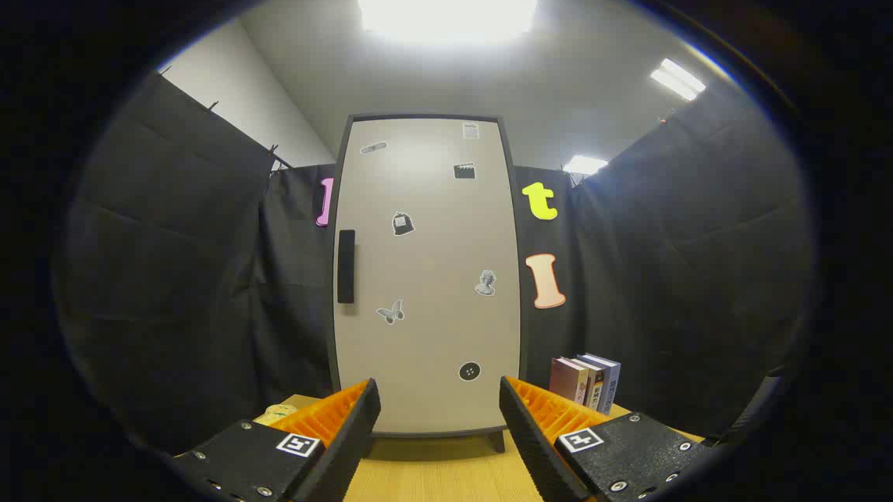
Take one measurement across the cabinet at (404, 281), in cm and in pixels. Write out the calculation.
True size ≈ 33.0 cm
Opposite edges: (334, 282), (519, 281)
Size in pixels = √((519 - 334)² + (282 - 281)²) = 185 px
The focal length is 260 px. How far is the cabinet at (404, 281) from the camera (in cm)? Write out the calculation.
Distance = focal length × true size / size in pixels = 260 × 33.0 / 185 = 46.4 cm
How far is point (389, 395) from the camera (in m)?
0.412
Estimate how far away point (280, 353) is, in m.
1.047
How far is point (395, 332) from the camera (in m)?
0.429
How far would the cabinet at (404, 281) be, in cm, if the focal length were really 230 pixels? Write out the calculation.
Distance = focal length × true size / size in pixels = 230 × 33.0 / 185 = 41.0 cm
